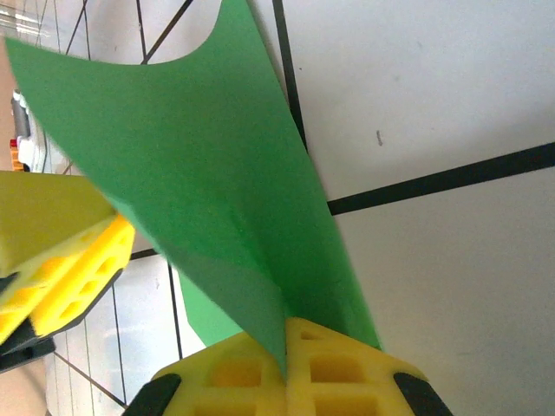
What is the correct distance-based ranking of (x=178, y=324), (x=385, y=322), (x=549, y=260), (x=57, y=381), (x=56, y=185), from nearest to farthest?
(x=549, y=260)
(x=385, y=322)
(x=56, y=185)
(x=178, y=324)
(x=57, y=381)

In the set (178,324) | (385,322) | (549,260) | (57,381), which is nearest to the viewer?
(549,260)

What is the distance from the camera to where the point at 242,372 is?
0.235 ft

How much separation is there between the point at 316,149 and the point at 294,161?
1.0 centimetres

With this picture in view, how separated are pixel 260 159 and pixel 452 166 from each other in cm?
6.1

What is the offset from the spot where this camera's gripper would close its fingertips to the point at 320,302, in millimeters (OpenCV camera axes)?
(10, -8, 6)

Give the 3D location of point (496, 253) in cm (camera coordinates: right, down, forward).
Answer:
(4.1, 0.8, 6.3)

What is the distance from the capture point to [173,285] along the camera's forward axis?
0.169 m

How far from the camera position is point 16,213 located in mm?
98

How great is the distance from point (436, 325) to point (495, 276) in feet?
0.054

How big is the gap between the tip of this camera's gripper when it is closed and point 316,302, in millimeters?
14

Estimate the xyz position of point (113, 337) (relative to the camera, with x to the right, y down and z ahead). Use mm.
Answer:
(-121, 93, 250)

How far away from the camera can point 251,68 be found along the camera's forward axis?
11.4cm

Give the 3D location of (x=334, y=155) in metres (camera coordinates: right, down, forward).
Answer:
(0.015, -0.015, 0.090)

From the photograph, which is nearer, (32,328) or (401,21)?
(401,21)

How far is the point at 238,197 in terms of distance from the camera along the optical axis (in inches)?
4.54

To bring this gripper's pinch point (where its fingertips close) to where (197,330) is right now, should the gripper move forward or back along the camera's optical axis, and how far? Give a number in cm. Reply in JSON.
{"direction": "forward", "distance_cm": 5.9}

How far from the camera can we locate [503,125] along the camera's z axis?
6.1cm

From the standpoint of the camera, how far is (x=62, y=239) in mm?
103

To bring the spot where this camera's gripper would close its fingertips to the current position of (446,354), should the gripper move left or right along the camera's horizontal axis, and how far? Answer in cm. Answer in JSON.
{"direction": "right", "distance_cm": 3.3}

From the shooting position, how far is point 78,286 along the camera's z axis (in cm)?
12.8

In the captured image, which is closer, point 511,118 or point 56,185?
point 511,118

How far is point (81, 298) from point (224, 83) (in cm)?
10.4

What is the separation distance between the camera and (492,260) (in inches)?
2.51

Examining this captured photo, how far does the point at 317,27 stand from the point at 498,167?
2.35 inches
